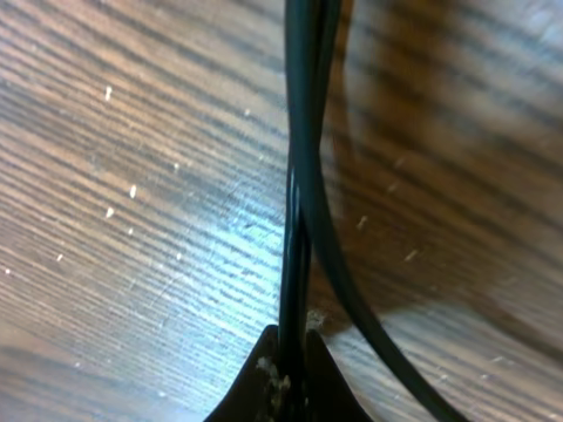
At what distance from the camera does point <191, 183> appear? 86 mm.
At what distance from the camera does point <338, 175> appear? 76 mm.
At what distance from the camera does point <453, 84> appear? 62 mm.
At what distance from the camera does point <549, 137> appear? 62 mm.
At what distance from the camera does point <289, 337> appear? 94 mm.
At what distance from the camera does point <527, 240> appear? 71 mm.
